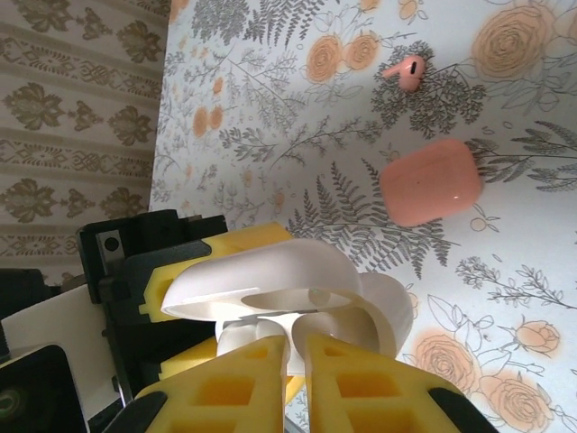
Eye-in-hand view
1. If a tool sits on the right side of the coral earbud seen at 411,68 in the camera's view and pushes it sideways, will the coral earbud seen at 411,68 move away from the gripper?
no
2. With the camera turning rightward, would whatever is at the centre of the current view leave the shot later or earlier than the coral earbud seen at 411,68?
earlier
